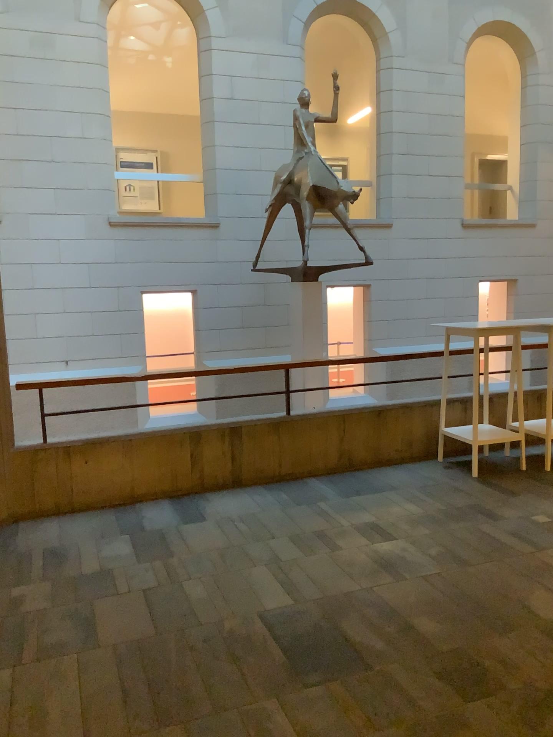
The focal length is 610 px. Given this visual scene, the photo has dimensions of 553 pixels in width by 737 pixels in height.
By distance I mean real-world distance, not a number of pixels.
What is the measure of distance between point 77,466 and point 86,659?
6.34 ft

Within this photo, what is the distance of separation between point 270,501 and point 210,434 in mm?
711

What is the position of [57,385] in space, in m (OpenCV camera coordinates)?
(-1.52, 0.18, 4.28)

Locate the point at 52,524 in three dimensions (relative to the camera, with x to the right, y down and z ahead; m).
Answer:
(-1.48, 1.09, 4.06)

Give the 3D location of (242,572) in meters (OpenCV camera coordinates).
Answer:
(-0.18, 1.14, 3.29)

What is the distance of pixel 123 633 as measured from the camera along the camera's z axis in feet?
9.00

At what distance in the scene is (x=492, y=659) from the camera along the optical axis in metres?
2.48

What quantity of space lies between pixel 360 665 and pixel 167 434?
8.18 ft

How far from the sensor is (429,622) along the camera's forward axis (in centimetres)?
276

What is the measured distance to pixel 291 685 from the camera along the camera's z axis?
2.35 m

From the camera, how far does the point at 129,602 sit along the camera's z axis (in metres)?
3.02

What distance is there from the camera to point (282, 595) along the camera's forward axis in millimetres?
3033

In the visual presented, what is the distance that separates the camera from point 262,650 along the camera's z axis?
2.57m

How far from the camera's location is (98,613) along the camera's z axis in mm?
2920

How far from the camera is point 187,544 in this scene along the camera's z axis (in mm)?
3674

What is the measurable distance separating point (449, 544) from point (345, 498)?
38.5 inches

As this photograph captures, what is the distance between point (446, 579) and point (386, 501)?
3.81 ft
